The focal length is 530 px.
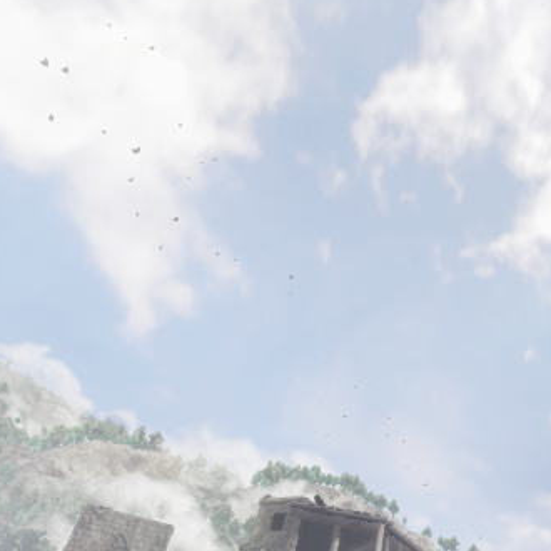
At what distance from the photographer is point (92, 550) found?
34911 mm

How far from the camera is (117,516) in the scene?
36392mm

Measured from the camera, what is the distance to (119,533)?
3568cm

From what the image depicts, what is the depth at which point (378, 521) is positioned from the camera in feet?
83.4

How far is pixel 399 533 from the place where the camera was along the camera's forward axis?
26619 mm

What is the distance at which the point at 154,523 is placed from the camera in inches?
1434
